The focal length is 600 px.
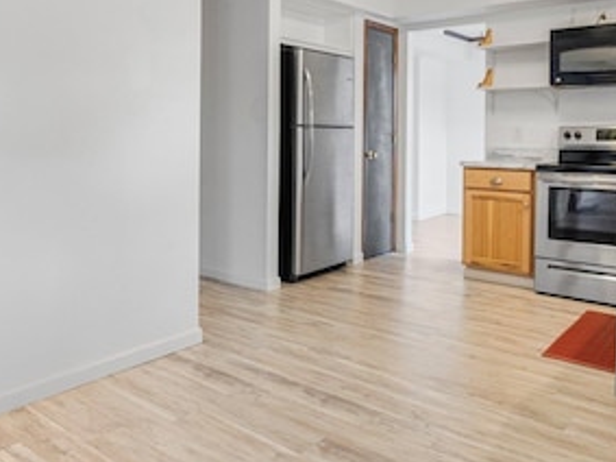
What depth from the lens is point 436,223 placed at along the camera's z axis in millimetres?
7877

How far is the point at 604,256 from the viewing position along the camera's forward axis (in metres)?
4.20

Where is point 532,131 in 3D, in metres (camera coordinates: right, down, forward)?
(1.86, -0.85, 5.08)

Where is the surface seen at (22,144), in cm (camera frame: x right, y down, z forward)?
(-116, -35, 235)

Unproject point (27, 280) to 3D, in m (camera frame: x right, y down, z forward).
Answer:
(-1.15, 0.19, 2.45)

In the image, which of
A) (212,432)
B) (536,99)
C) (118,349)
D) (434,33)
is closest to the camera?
(212,432)

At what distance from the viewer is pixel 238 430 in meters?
2.38

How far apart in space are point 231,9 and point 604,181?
2826 millimetres

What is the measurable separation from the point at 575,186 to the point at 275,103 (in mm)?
2152

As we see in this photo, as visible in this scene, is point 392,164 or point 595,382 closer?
point 595,382

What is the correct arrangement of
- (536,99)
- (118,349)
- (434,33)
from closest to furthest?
1. (118,349)
2. (536,99)
3. (434,33)

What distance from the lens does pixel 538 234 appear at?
4424 millimetres

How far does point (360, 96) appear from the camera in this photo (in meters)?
4.97

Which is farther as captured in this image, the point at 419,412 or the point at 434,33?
the point at 434,33

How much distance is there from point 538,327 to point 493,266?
3.57 ft

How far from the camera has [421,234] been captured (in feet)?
22.8

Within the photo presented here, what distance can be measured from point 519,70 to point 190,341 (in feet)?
11.6

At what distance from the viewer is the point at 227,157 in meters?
4.41

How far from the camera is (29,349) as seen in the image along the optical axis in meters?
2.50

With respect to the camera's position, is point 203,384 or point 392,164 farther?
point 392,164

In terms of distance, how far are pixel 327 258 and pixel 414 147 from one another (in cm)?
278

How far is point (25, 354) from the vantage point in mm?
2489

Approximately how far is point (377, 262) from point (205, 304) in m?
1.80
